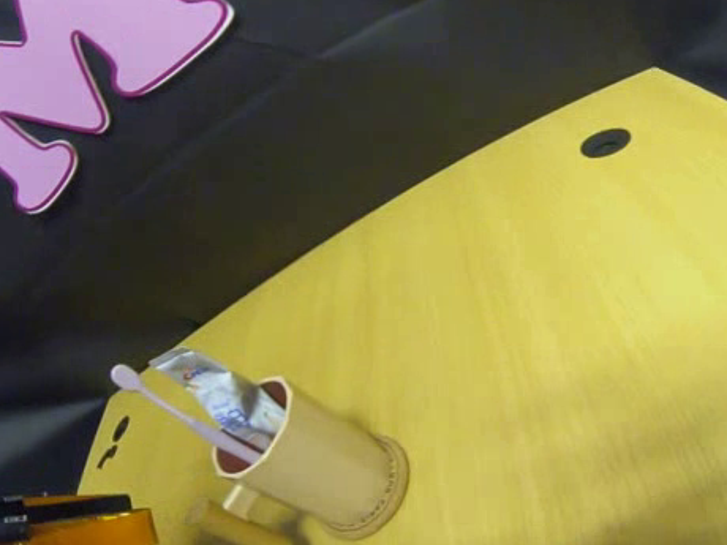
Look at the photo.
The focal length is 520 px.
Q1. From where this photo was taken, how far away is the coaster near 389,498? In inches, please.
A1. 13.0 in

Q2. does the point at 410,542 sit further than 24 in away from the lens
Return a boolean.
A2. false

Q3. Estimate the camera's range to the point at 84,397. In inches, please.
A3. 36.2 in

